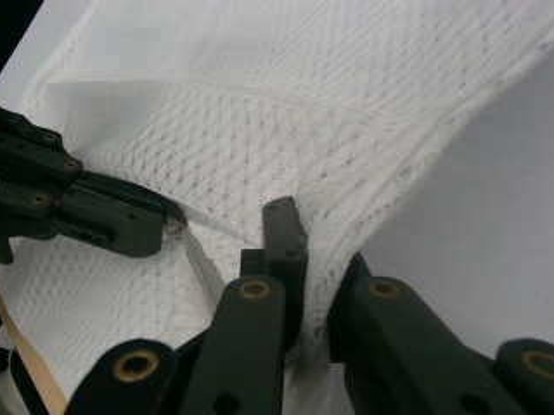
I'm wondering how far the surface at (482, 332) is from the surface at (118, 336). 14.9 centimeters.
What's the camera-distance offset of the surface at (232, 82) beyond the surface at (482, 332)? 9.2 centimeters.
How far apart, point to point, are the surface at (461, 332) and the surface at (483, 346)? 0.6 centimeters.
